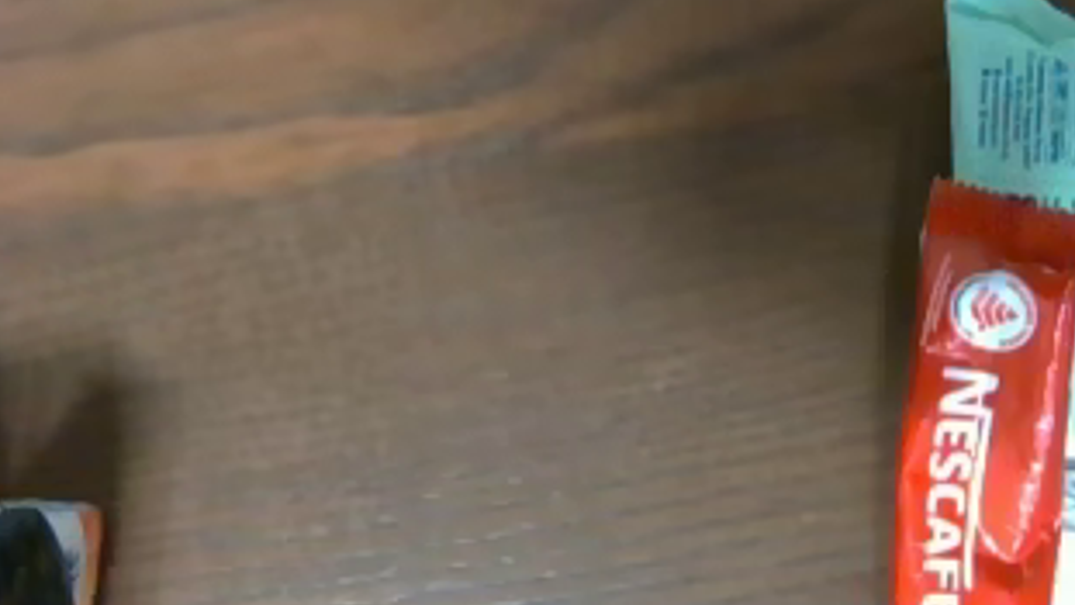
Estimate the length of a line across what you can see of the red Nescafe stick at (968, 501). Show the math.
True size ≈ 2.9 cm
Opposite edges: (895, 495), (1060, 509)
Apparent size = √((1060 − 895)² + (509 − 495)²) = 166 px
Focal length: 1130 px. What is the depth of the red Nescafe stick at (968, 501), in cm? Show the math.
Distance from the camera = focal length × true size ÷ apparent size = 1130 × 2.9 ÷ 166 = 19.7 cm
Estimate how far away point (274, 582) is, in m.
0.237
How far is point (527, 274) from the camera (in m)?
0.247
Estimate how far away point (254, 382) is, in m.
0.248
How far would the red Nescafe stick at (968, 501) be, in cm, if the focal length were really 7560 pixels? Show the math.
Distance from the camera = focal length × true size ÷ apparent size = 7560 × 2.9 ÷ 166 = 132.1 cm
